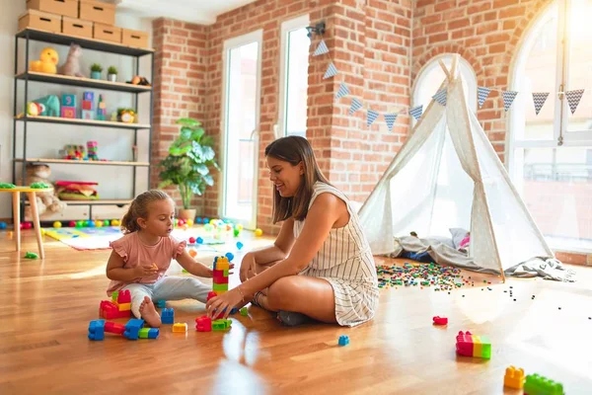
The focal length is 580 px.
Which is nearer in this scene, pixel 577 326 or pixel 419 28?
pixel 577 326

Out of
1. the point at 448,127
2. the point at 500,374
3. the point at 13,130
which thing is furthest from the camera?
the point at 13,130

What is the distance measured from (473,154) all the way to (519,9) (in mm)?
1615

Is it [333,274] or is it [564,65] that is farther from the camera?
[564,65]

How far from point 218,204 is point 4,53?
270 centimetres

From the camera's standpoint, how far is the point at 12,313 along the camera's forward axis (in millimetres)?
2395

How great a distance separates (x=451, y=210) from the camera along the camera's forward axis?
4371 millimetres

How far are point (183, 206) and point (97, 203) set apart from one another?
1065mm

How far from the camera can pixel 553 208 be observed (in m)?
4.52

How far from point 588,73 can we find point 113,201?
4.59 meters

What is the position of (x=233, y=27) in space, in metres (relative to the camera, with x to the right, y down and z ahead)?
(-0.71, -1.92, 6.52)

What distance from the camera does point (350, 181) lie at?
5191 mm

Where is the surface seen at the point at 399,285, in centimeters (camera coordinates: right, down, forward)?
(59, 50, 330)

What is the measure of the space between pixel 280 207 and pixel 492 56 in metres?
3.20

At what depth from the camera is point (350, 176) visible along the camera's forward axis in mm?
5191

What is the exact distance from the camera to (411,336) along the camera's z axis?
2244 mm

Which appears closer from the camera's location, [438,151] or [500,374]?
[500,374]

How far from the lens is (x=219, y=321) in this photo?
7.31 ft

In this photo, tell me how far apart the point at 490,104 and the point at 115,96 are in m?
4.01

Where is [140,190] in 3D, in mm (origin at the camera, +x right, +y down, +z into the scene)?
(-1795, -85, 6680)

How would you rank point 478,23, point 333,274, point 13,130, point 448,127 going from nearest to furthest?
point 333,274 → point 448,127 → point 478,23 → point 13,130

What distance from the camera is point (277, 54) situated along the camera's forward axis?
587cm

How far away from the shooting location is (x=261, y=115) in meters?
6.08
